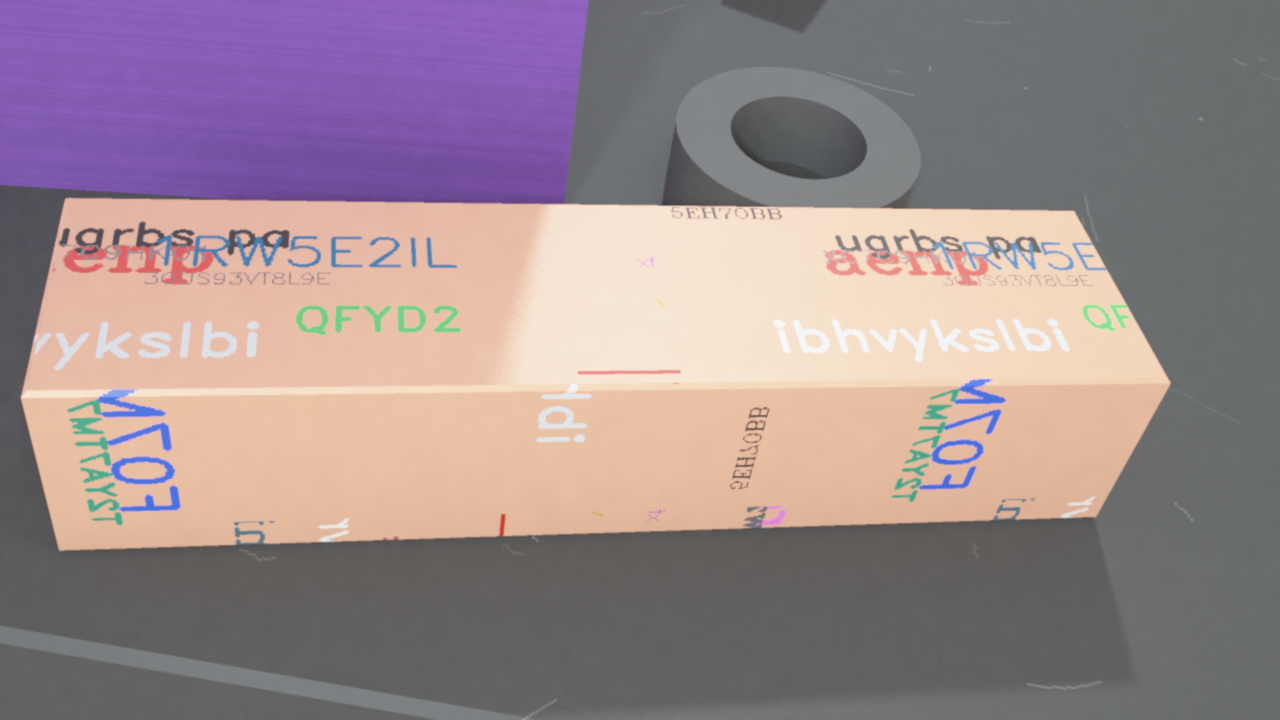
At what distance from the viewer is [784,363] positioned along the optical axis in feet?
0.79

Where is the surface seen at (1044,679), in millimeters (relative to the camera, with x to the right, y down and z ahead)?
(71, 56, 250)

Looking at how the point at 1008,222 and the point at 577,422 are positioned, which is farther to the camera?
the point at 1008,222

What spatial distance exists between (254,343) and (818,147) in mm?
164

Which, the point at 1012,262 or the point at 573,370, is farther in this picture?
the point at 1012,262

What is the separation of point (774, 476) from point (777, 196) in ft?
0.26

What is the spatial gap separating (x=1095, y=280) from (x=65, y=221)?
7.37 inches

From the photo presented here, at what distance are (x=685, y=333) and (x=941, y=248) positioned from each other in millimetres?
59

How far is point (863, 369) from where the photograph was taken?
0.24 m

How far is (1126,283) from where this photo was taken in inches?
13.16

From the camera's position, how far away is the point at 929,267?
26.6 centimetres

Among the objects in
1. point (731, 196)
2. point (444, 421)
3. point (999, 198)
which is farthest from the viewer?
point (999, 198)

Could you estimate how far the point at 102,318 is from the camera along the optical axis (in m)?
0.23

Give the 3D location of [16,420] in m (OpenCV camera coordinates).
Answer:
(-0.115, 0.011, 0.261)

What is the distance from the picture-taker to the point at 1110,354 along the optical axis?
0.835ft

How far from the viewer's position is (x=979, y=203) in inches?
13.75

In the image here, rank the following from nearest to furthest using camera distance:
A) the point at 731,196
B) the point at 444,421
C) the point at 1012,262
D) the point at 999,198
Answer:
1. the point at 444,421
2. the point at 1012,262
3. the point at 731,196
4. the point at 999,198

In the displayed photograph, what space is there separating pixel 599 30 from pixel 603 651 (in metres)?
0.20

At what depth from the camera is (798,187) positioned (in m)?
0.31

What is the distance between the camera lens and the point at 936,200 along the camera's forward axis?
34.8cm

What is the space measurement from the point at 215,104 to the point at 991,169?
18.9 cm

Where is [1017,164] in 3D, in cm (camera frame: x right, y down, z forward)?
(9.7, -5.0, 36.4)
